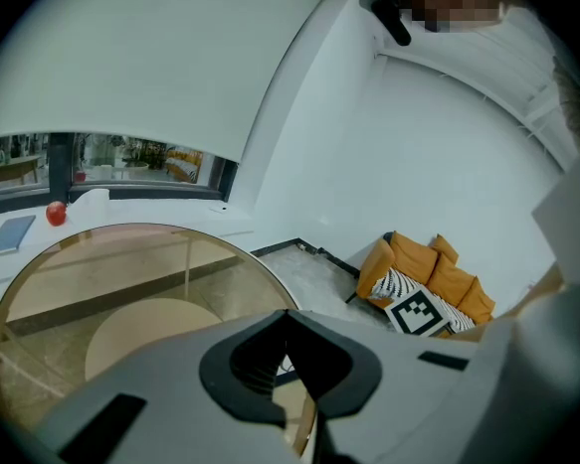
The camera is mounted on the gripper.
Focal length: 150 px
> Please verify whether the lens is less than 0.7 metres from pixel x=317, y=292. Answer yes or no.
No.
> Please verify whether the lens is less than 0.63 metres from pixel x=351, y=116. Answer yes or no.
No.
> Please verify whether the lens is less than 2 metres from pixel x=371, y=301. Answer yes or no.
Yes.
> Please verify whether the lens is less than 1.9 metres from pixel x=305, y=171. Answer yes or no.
Yes.
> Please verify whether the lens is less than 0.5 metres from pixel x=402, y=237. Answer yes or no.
No.
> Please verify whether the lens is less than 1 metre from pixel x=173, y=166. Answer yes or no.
No.
